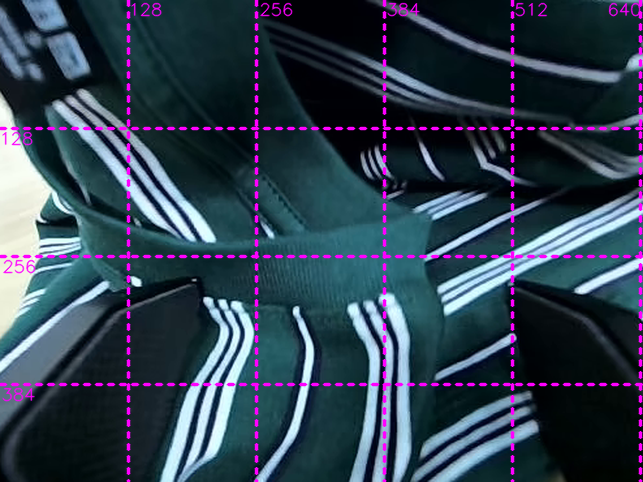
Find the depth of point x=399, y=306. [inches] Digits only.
3.9
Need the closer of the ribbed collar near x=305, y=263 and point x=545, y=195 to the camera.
ribbed collar near x=305, y=263
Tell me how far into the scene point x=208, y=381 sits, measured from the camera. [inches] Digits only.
3.8
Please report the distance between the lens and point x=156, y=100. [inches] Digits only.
3.3
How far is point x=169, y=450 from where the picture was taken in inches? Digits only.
3.3
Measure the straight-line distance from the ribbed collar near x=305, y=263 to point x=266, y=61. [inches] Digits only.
1.8
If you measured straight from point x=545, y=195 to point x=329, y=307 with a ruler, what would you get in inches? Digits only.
3.3
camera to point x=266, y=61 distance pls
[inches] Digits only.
3.3
